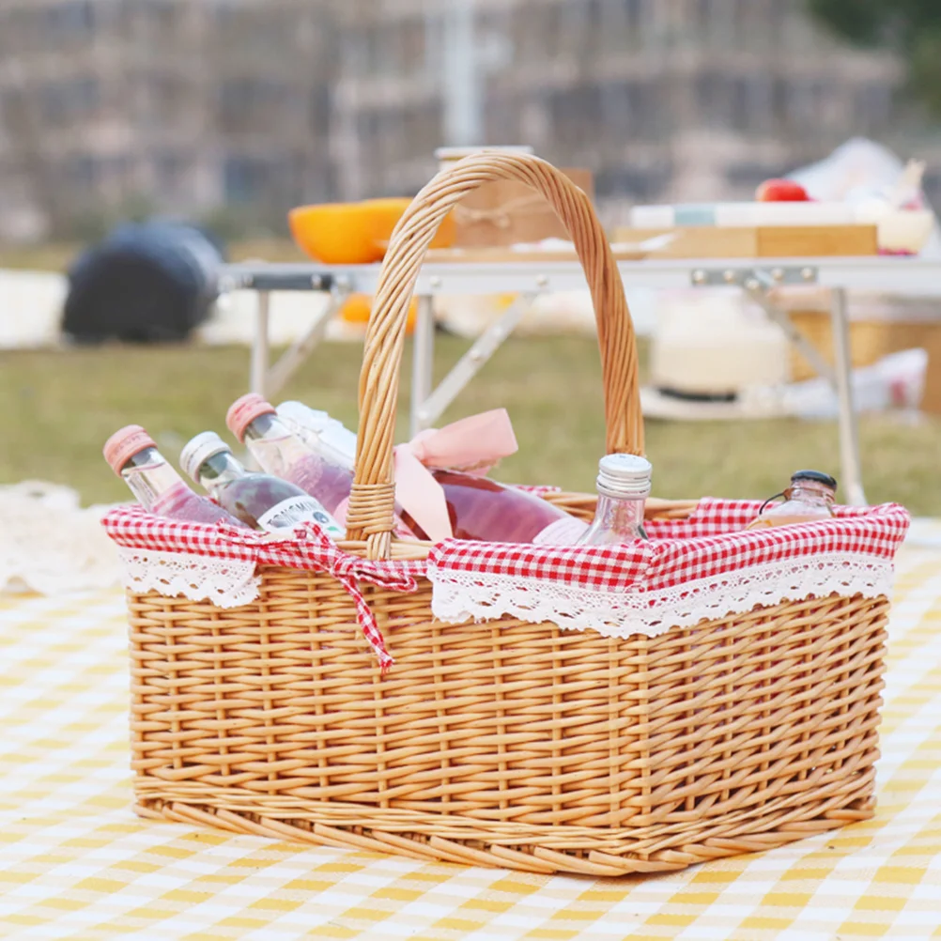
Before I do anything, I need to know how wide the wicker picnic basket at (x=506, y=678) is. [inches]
15.4in

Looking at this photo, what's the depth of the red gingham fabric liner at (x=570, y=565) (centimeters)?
112.8cm

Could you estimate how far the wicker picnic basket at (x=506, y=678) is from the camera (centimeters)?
116.2cm

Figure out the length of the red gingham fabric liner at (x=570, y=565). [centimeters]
40.6cm

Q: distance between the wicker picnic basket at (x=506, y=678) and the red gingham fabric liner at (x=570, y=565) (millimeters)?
75mm

